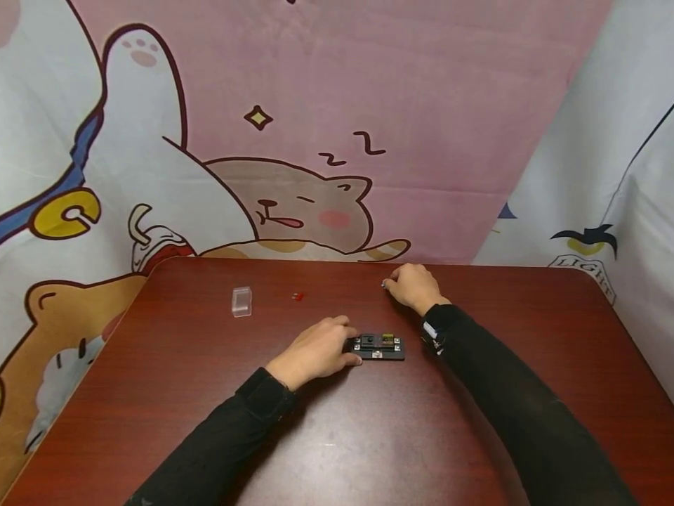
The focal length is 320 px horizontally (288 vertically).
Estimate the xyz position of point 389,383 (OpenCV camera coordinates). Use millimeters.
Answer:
(90, 249, 555)

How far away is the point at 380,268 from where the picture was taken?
74.7cm

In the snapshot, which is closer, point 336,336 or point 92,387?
point 336,336

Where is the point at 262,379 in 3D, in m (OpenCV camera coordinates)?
(-0.099, 0.189, 0.446)

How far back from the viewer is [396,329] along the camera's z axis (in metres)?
0.62

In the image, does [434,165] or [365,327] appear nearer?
[434,165]

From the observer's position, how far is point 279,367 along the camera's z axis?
46.6 centimetres

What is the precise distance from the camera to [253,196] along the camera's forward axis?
0.62 meters

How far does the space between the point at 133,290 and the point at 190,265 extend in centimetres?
12.4

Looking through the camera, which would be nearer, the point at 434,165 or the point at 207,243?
the point at 434,165

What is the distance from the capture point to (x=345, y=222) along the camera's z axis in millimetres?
657

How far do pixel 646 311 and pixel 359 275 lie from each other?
1.752 feet

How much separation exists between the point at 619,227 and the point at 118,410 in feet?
3.17

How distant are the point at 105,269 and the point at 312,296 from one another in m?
0.38

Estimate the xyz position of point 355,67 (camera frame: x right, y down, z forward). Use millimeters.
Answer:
(24, -260, 413)

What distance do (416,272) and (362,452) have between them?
0.33 m

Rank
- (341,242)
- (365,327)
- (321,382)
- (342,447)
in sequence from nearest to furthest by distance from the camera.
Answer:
(342,447)
(321,382)
(365,327)
(341,242)

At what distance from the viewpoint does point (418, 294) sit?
1.829ft

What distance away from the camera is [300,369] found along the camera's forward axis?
461 millimetres

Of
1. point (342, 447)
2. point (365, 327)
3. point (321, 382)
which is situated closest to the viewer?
point (342, 447)

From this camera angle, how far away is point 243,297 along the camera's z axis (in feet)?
2.25

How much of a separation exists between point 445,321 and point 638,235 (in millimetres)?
389

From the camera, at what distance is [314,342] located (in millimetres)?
499
